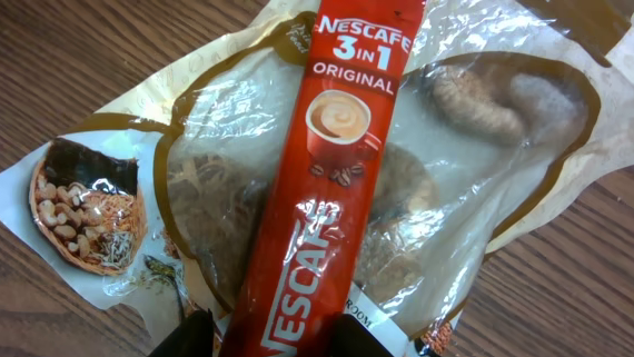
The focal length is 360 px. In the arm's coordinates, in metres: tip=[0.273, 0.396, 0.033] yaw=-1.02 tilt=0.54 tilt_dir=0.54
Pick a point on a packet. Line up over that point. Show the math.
Packet: pixel (522, 61)
Where the gripper would land: (275, 331)
Error right in the image ≈ 0.078 m
Error up in the image ≈ 0.081 m
Image right, in the arm's axes = (cos(yaw), sin(yaw)) = (cos(-1.02), sin(-1.02)) = (0.523, -0.852)
Image up, in the arm's axes = (-sin(yaw), cos(yaw)) = (0.852, 0.523)
Move = error right × image right + error up × image up = 0.078 × (0.523, -0.852) + 0.081 × (0.852, 0.523) = (0.110, -0.024) m
Goal = tip + move = (0.273, 0.396) + (0.110, -0.024) = (0.383, 0.372) m
Length of the move = √(0.110² + (-0.024)²) = 0.113 m
Lined up before moving (within 0.02 m)? 0.113 ≥ 0.02, so no
